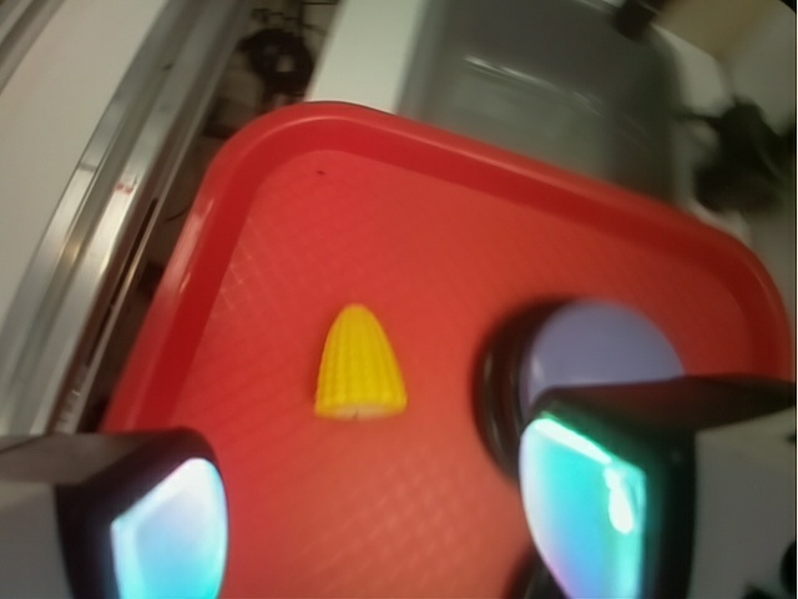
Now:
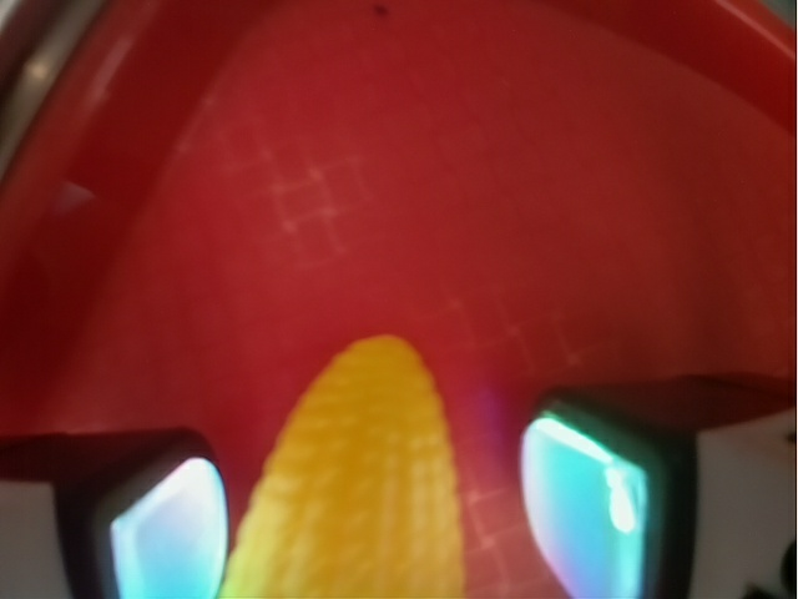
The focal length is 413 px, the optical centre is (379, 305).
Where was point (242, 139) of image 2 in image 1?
[270, 235]
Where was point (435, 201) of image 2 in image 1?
[360, 252]
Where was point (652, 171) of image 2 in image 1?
[446, 228]
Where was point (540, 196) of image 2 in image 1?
[403, 245]
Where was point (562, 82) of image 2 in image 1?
[404, 196]
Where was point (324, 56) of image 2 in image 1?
[300, 195]
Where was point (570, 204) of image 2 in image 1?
[415, 246]
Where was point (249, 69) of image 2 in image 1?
[266, 203]
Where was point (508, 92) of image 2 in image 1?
[382, 203]
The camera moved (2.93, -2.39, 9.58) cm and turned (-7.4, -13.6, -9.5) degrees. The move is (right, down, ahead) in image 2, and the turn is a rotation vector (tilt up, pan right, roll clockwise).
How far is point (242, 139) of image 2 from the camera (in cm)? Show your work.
In image 1: (270, 235)
Lens distortion: small
Corrected for the turn = (270, 235) rotated by (7.4, 13.6, 9.5) degrees = (386, 172)
Shift in x = 386 − 242 = 144 px
Pixels from centre = 386 − 379 = 7 px
Depth = (focal length × move right − pixels from centre × move ahead) / shift = (413 × 2.93 − 7 × 9.58) / 144 = (1210.09 − 67.06) / 144 = 1143.03 / 144 = 7.9 cm
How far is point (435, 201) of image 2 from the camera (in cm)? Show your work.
In image 1: (360, 252)
Lens distortion: small
Corrected for the turn = (360, 252) rotated by (7.4, 13.6, 9.5) degrees = (474, 201)
Shift in x = 474 − 435 = 39 px
Pixels from centre = 474 − 379 = 95 px
Depth = (focal length × move right − pixels from centre × move ahead) / shift = (413 × 2.93 − 95 × 9.58) / 39 = (1210.09 − 910.1) / 39 = 299.99 / 39 = 7.7 cm
